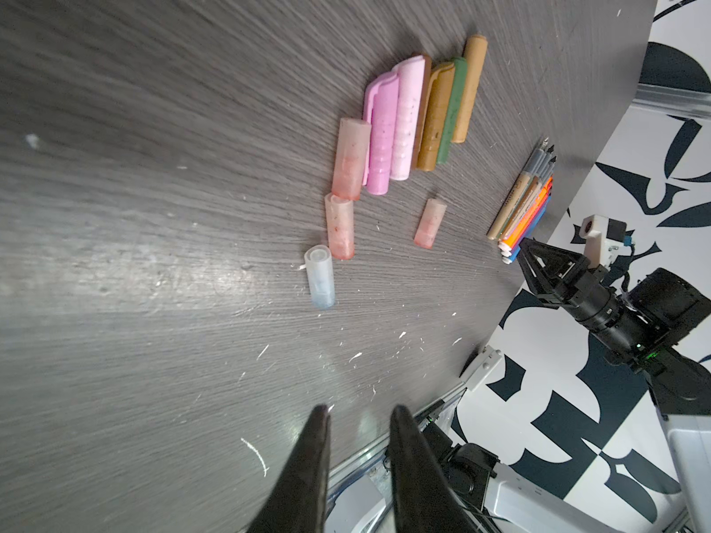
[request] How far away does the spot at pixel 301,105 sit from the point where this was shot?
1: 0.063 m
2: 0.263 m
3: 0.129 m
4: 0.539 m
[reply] 3
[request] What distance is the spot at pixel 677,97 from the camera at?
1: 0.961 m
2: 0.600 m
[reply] 2
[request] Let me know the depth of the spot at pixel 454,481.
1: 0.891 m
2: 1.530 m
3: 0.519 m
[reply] 3
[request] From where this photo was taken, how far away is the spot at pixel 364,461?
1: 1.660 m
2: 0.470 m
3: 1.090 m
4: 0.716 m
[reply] 2
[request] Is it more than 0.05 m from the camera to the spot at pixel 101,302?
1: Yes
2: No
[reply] 1
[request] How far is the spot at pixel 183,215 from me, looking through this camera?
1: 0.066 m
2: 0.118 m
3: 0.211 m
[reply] 2
